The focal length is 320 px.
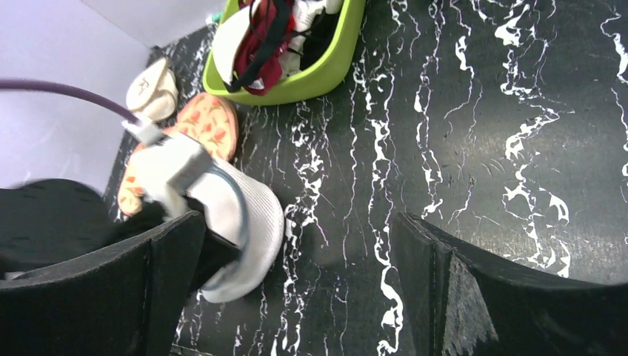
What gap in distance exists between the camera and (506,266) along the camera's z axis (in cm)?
8.3

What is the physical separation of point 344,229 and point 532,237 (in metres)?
0.198

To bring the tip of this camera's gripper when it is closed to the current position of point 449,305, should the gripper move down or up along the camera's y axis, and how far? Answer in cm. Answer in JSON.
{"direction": "down", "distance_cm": 1.8}

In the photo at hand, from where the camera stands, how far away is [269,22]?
0.422 m

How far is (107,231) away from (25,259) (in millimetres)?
40

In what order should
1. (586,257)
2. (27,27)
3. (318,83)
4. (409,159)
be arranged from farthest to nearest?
1. (27,27)
2. (318,83)
3. (409,159)
4. (586,257)

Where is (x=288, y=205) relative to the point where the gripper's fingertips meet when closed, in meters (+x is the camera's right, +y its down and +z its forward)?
(-0.029, 0.018, 0.316)

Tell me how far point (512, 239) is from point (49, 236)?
36.2cm

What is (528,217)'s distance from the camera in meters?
0.307

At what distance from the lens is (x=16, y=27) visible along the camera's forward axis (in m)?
0.690

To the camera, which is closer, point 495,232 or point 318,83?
point 495,232

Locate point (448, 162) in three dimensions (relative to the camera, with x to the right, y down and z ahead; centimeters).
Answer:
(15.3, -2.2, 36.6)

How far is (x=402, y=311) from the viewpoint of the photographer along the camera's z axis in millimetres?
338

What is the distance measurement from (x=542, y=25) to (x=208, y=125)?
1.662 feet

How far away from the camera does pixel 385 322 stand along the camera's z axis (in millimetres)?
343

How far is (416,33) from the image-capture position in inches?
17.74

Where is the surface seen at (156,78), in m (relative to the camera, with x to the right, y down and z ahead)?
(-0.370, -0.241, 0.748)

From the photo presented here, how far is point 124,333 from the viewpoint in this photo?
0.084m

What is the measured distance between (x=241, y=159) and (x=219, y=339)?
0.915 feet

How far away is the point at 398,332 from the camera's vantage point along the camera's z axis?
0.333 meters

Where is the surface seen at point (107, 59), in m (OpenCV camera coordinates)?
(-0.549, -0.322, 0.843)

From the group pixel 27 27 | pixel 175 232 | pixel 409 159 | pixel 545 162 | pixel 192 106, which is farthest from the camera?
pixel 27 27

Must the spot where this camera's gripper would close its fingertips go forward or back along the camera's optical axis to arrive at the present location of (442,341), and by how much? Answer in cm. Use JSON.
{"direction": "back", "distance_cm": 5.4}

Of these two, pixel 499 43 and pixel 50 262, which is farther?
pixel 499 43

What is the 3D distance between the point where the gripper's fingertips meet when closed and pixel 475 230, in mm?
251

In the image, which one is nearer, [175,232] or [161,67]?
[175,232]

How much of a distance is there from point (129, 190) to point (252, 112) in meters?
0.308
